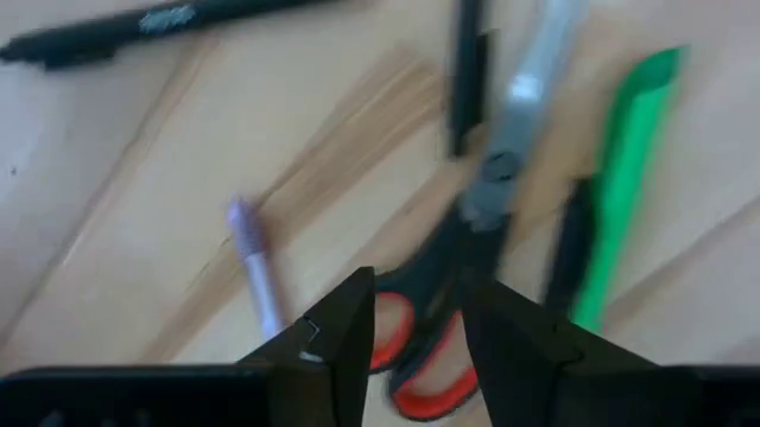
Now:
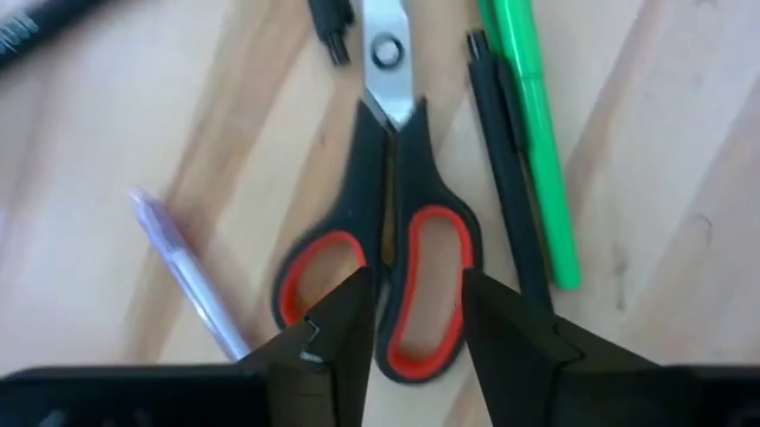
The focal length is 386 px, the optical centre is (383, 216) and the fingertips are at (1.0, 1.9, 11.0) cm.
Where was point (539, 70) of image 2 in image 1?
[623, 234]
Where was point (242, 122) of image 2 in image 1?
[350, 161]
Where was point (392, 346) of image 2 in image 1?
[407, 389]
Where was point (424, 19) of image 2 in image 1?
[546, 146]
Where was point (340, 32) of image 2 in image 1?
[463, 131]
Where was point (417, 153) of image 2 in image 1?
[484, 256]
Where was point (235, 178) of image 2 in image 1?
[323, 209]
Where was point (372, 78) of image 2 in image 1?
[476, 184]
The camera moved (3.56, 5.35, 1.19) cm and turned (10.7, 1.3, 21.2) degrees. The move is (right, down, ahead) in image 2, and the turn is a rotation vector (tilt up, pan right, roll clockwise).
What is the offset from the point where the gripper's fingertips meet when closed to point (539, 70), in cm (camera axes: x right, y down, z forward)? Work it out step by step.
In image 1: (623, 234)
Lens distortion: small
With the camera's turn undone = (623, 234) rotated by (-10.7, -1.3, -21.2) degrees = (616, 218)
Shift in y = 218 − 70 = 148 px
Pixels from centre = 218 − 216 = 2 px
Depth = (focal length × move down − pixels from centre × move ahead) / shift = (386 × 5.35 − 2 × 1.19) / 148 = (2065.1 − 2.38) / 148 = 2062.72 / 148 = 13.9 cm
Right of the camera = (x − centre x) × depth / focal length = (539 − 383) × 13.9 / 386 = 5.6 cm
Down from the camera = (y − centre y) × depth / focal length = (70 − 216) × 13.9 / 386 = -5.3 cm
From the fingertips = (right, down, depth) − fingertips = (5.6, -5.3, 13.9) − (1.0, 1.9, 11.0) = (4.6, -7.2, 2.9) cm
If I closed now, would that point be between the fingertips? no
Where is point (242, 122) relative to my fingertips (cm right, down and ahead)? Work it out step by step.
In image 1: (350, 161)
Lens distortion: small
With the camera's turn undone = (350, 161) rotated by (-10.7, -1.3, -21.2) degrees = (337, 249)
Shift in y = 249 − 122 = 127 px
Pixels from centre = 249 − 216 = 33 px
Depth = (focal length × move down − pixels from centre × move ahead) / shift = (386 × 5.35 − 33 × 1.19) / 127 = (2065.1 − 39.27) / 127 = 2025.83 / 127 = 16.0 cm
Right of the camera = (x − centre x) × depth / focal length = (242 − 383) × 16.0 / 386 = -5.8 cm
Down from the camera = (y − centre y) × depth / focal length = (122 − 216) × 16.0 / 386 = -3.9 cm
From the fingertips = (right, down, depth) − fingertips = (-5.8, -3.9, 16.0) − (1.0, 1.9, 11.0) = (-6.8, -5.8, 5.0) cm
If I closed now, would that point be between the fingertips? no
